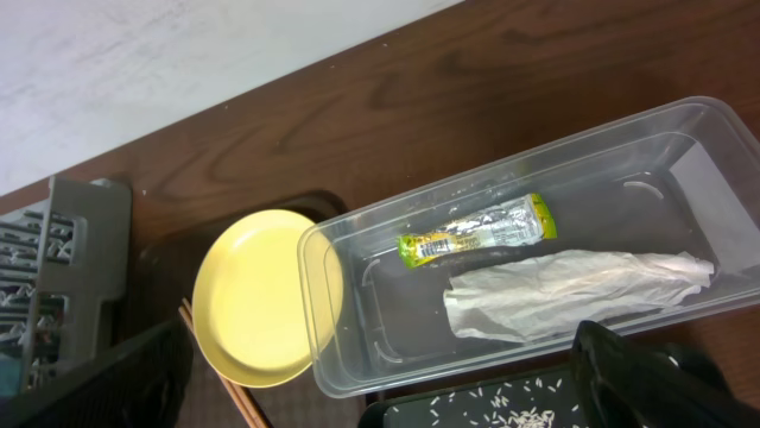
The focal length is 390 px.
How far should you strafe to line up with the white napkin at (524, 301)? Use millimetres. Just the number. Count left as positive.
-121
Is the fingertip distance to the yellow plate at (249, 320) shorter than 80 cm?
Yes
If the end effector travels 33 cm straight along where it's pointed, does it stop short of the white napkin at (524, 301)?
No
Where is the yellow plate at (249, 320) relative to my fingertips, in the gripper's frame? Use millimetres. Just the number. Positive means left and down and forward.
(143, 217, 267)
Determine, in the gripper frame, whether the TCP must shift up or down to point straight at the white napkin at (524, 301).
down
